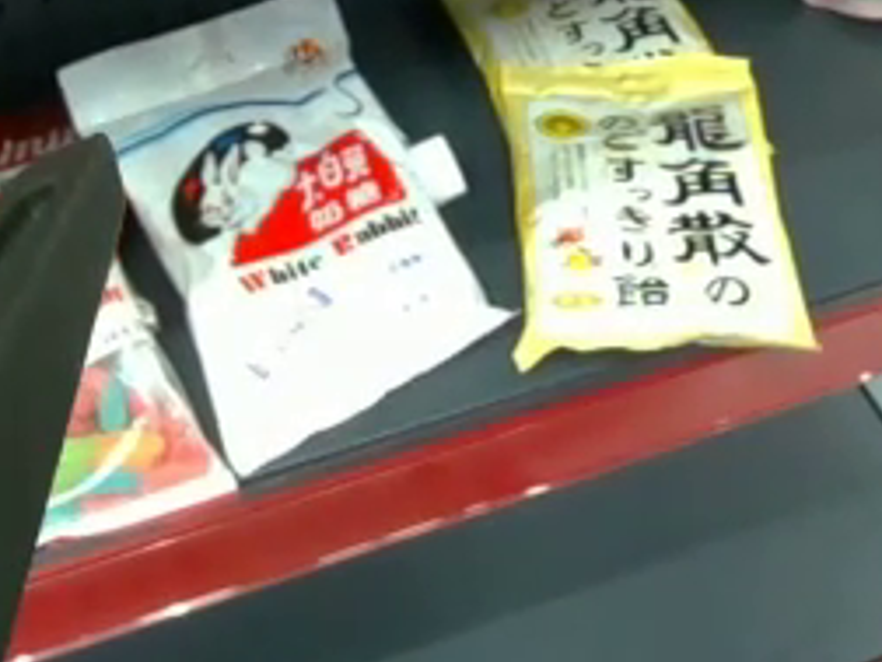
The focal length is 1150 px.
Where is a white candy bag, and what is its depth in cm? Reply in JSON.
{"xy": [281, 201], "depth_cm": 52.1}
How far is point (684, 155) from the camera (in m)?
0.57
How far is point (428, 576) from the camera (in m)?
0.86
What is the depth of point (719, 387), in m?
0.52
